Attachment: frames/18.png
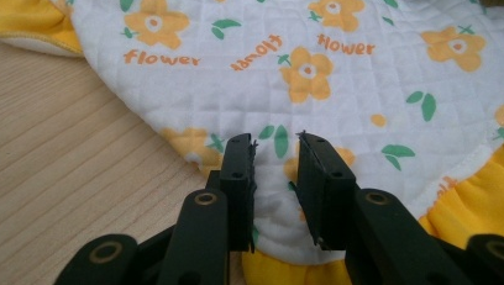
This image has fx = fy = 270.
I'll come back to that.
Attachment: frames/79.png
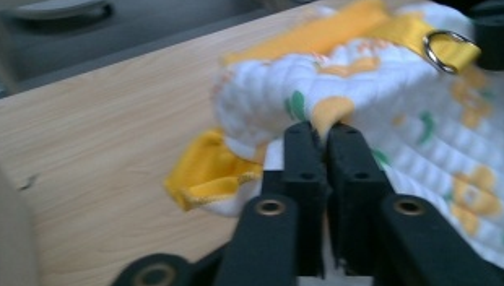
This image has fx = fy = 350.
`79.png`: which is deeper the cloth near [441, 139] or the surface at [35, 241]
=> the surface at [35, 241]
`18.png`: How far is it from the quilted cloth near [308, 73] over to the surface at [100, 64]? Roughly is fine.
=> 9 cm
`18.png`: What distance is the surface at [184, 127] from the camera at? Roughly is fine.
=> 11 cm
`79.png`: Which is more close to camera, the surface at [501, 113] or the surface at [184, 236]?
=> the surface at [501, 113]
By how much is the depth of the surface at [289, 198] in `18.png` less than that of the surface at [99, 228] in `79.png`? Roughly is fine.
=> 20 cm
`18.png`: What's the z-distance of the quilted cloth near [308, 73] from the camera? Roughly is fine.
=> 13 cm
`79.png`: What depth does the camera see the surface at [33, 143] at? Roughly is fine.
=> 35 cm
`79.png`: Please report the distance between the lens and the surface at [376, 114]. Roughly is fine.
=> 11 cm
